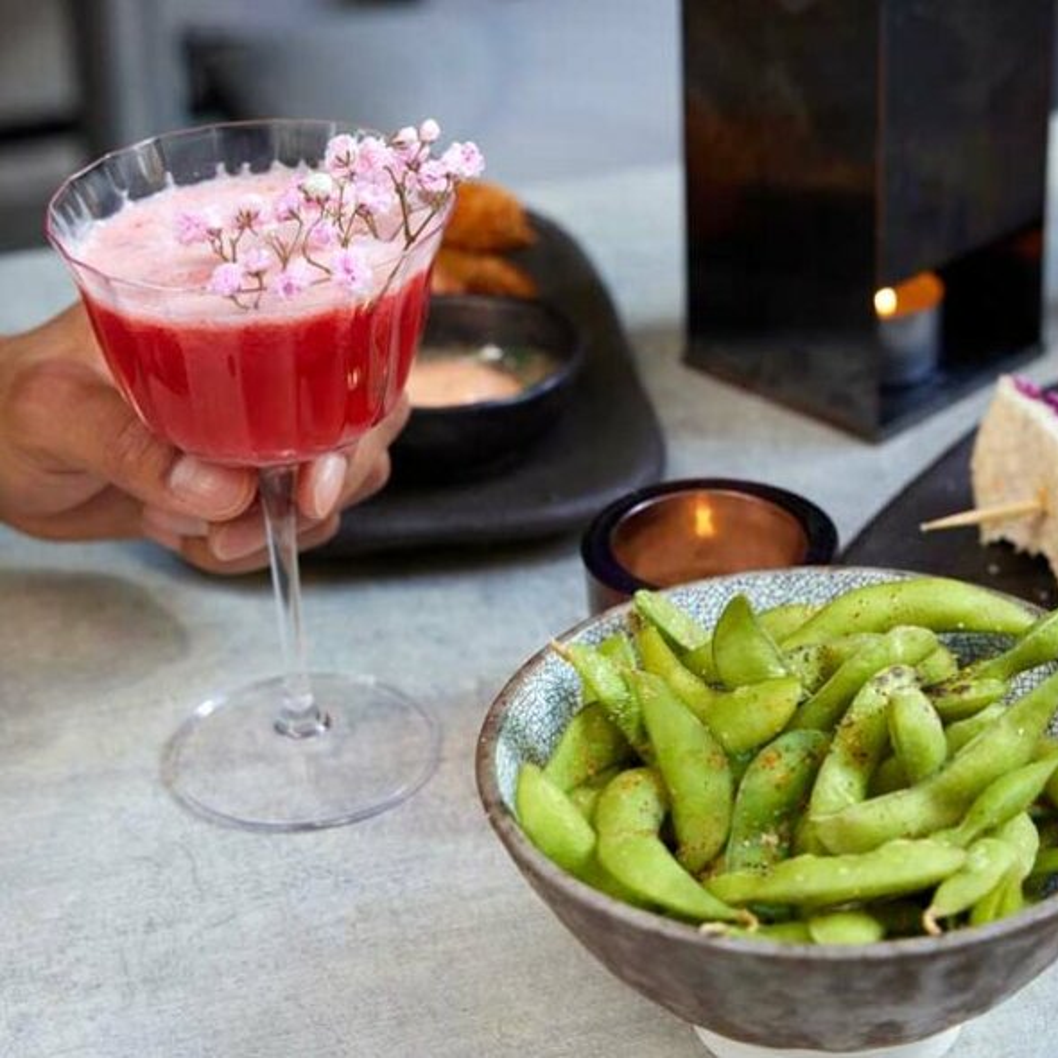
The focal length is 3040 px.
**Judging from the image, how far is the coupe cocktail glass at (264, 427) from the edamame pod at (954, 777) in millimetres? Roughly is fine.**
roughly 188 millimeters

**Quick check: how far is the spot at pixel (6, 892) from the pink flower sprig at (332, 216) in millimetres? Roughly is fine.**
roughly 177 millimeters

**Can you tell how far the spot at pixel (815, 678) is from the camera in millimetres? Roughly is fine.**
roughly 665 millimeters

